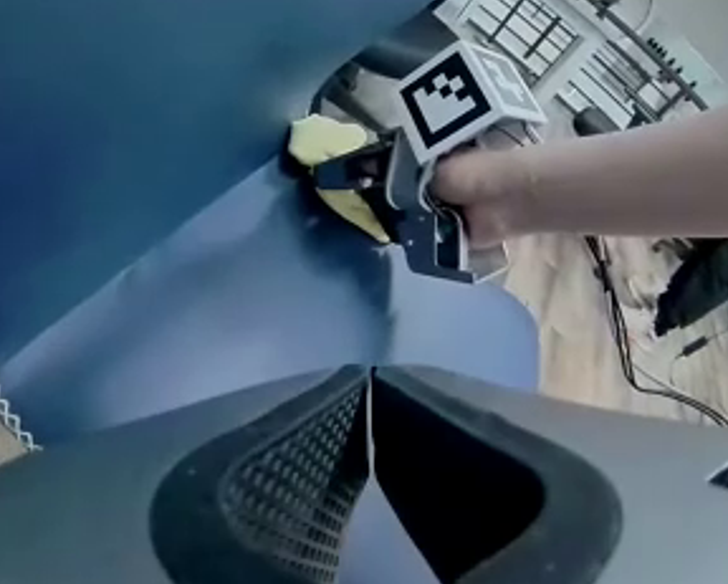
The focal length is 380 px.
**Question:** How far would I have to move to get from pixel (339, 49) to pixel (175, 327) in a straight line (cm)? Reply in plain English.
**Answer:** Going straight from pixel (339, 49) to pixel (175, 327) covers 25.7 cm.

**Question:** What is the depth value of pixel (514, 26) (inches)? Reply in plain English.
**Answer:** Looking through the camera, pixel (514, 26) is about 109.7 in away.

